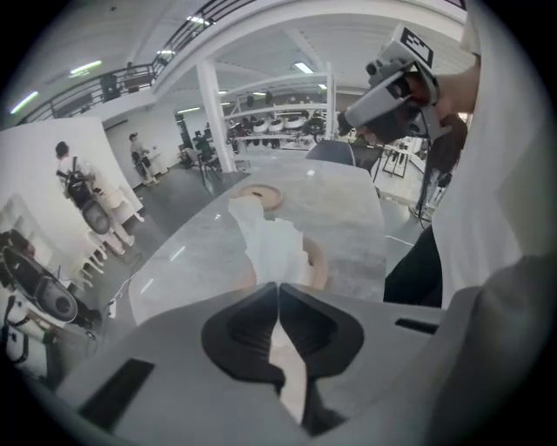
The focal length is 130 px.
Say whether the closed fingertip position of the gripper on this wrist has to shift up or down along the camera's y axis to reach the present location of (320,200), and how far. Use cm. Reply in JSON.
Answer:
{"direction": "up", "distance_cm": 13.4}

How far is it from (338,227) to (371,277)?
0.176 metres

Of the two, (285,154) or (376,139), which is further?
(285,154)

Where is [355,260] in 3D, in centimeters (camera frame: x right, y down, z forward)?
(20.3, 10.4, 30.2)

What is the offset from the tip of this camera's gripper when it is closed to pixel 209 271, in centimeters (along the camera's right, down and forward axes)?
(-19.4, 8.6, 21.4)

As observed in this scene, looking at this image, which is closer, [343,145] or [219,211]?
[219,211]

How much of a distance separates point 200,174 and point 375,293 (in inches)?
155.29

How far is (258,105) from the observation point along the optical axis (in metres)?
2.185

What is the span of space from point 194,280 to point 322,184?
0.638 metres

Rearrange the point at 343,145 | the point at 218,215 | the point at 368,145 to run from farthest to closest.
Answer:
the point at 368,145
the point at 343,145
the point at 218,215

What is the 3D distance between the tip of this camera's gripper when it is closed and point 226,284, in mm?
248

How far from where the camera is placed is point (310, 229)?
401mm

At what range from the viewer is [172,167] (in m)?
4.203

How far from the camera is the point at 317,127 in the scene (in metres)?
1.622

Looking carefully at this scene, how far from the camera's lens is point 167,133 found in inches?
140.04

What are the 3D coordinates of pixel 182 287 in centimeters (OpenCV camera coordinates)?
(-25.7, 18.1, 28.9)

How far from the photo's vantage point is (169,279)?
0.995ft

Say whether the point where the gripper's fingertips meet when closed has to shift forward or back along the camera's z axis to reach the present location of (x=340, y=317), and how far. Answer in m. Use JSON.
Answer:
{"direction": "back", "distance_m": 0.060}

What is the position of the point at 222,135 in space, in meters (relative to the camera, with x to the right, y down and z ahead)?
(-1.130, -1.764, 2.319)

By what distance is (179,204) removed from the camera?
6.946 feet

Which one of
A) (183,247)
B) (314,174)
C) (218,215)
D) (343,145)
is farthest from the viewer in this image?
(343,145)

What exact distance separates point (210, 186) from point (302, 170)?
2366mm

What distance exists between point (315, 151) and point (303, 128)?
983 millimetres

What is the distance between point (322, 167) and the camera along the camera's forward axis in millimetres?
775

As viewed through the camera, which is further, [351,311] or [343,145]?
[343,145]

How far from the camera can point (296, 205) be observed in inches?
19.81

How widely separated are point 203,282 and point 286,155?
8.708 feet
